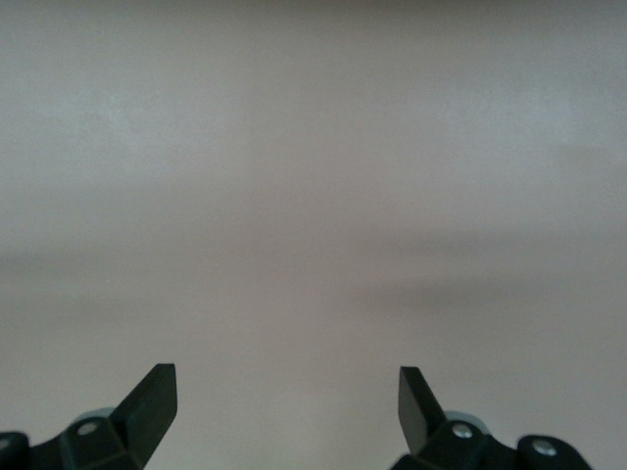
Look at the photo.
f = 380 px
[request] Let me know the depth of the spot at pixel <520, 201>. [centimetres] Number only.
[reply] 58.6
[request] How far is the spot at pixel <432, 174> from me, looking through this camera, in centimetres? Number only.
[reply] 57.3
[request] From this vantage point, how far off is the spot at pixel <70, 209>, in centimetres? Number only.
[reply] 55.6
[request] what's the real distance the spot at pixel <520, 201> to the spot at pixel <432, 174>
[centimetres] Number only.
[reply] 14.8
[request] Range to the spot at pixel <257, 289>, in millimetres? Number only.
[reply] 591
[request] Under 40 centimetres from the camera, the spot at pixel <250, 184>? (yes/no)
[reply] No.
